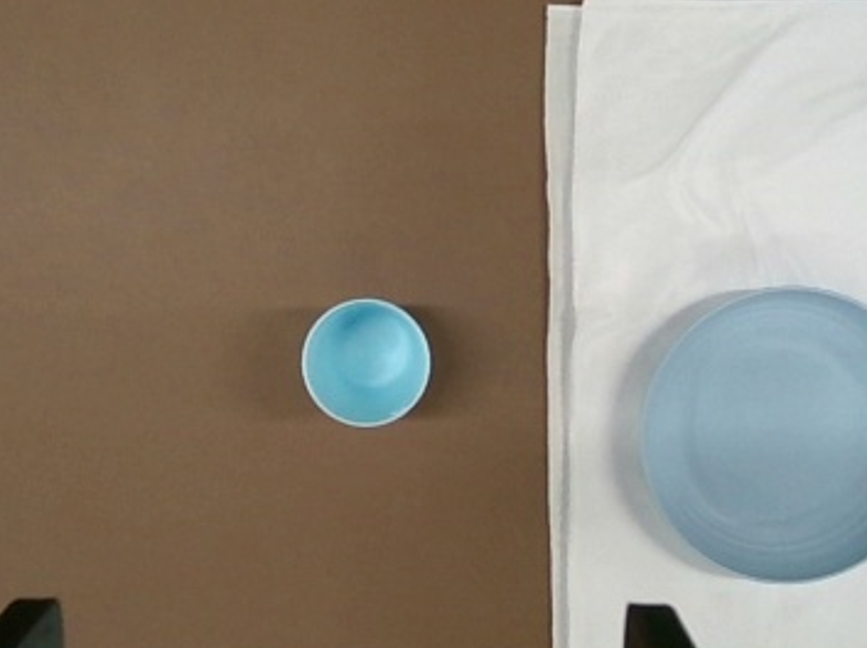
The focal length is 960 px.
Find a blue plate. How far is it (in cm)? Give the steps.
Position in the image: (789, 435)
Opposite edges: (778, 288), (778, 582)
Apparent size = 582 - 288 = 294 px
True size ≈ 19.8 cm
Distance from the camera = focal length · true size / apparent size = 960 · 19.8 / 294 = 64.7 cm
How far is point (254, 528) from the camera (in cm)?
65.7
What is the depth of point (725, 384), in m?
0.641
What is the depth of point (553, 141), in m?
0.643
